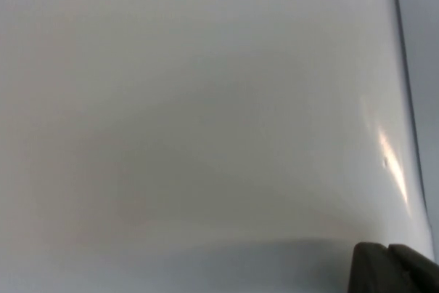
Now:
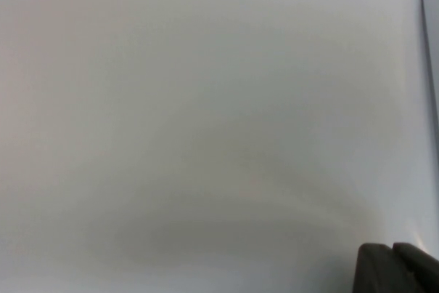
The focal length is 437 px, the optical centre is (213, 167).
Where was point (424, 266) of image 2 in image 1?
on the gripper
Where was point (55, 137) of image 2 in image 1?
out of view
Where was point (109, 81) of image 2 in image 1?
out of view
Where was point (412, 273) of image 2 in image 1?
on the gripper
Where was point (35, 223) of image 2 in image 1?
out of view
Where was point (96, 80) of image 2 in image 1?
out of view
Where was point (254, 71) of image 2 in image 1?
out of view
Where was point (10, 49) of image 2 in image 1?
out of view
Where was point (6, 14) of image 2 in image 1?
out of view
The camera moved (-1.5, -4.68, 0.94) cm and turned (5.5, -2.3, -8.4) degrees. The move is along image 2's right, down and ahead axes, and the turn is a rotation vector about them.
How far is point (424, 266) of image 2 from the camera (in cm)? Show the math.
Same point in image 1: it moves with the camera, so can't triangulate
Estimated depth ≈ 9.7 cm
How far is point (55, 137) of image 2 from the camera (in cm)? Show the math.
Same point in image 1: out of view, so can't triangulate
Estimated depth ≈ 10.8 cm
